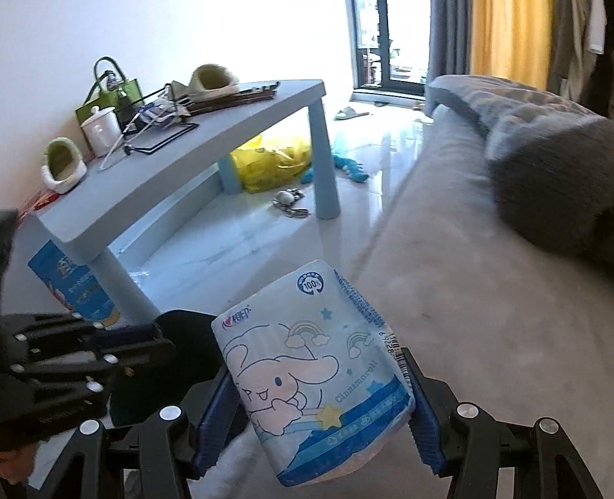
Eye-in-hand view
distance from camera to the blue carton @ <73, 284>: 0.623 m.
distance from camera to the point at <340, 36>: 1.698 m.
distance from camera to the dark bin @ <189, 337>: 0.421 m.
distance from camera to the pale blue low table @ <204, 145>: 0.462 m.
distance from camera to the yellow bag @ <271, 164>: 1.124 m.
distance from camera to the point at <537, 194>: 0.186 m.
